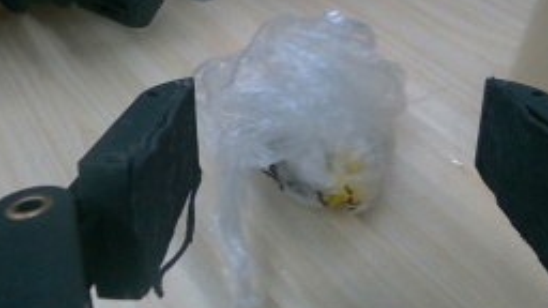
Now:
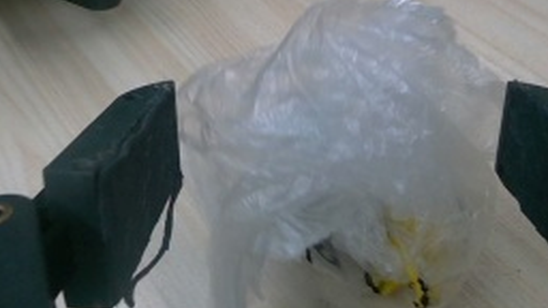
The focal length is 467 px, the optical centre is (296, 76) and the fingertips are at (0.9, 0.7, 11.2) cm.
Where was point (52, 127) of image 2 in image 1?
[102, 112]
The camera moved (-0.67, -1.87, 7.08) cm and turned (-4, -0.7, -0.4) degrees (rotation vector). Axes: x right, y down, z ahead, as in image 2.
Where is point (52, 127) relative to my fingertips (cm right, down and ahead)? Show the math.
In image 1: (102, 112)
Lens distortion: small
With the camera's turn undone = (102, 112) rotated by (4, 0.7, 0.4) degrees = (109, 78)
Parallax in x = 109 - 52 = 57 px
Pixels from centre = 109 - 296 = -187 px
Depth = (focal length * move right - pixels from centre * move ahead) / parallax = (467 * (-0.67) - (-187) * 7.08) / 57 = (-312.89 - (-1323.96)) / 57 = 1011.07 / 57 = 17.7 cm
Right of the camera = (x - centre x) * depth / focal length = (52 - 296) * 17.7 / 467 = -9.2 cm
Down from the camera = (y - centre y) * depth / focal length = (127 - 76) * 17.7 / 467 = 1.9 cm
From the fingertips = (right, down, depth) - fingertips = (-9.2, 1.9, 17.7) - (0.9, 0.7, 11.2) = (-10.1, 1.2, 6.5) cm
Between the fingers? no
